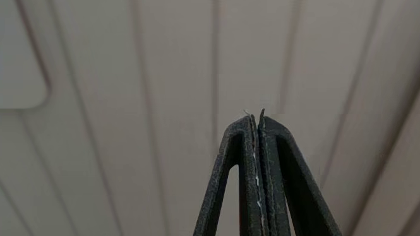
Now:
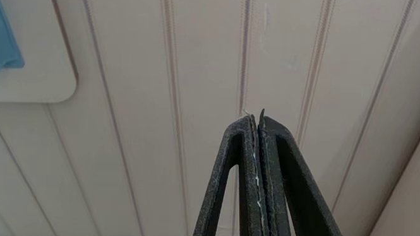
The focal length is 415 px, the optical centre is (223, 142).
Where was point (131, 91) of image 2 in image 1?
[103, 96]
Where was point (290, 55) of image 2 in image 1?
[261, 59]
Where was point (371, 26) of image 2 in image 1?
[340, 30]
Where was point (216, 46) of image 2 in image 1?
[187, 51]
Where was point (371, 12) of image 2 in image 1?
[339, 16]
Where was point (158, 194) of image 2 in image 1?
[136, 199]
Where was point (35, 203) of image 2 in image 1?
[13, 210]
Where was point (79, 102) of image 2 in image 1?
[51, 108]
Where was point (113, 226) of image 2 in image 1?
[93, 232]
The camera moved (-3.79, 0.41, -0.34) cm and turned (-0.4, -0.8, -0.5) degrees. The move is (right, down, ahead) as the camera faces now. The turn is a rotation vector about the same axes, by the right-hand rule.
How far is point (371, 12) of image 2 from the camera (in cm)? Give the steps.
Match in image 1: (339, 16)
Lens distortion: small
With the camera's turn undone = (339, 16) rotated by (0.4, 0.8, 0.5) degrees = (347, 13)
Parallax in x = 347 - 371 = -24 px
Pixels from centre = 347 - 223 = 124 px
Depth = (focal length × move right - pixels from centre × move ahead) / parallax = (415 × (-3.79) - 124 × (-0.34)) / (-24) = (-1572.85 - (-42.16)) / (-24) = -1530.69 / (-24) = 63.8 cm
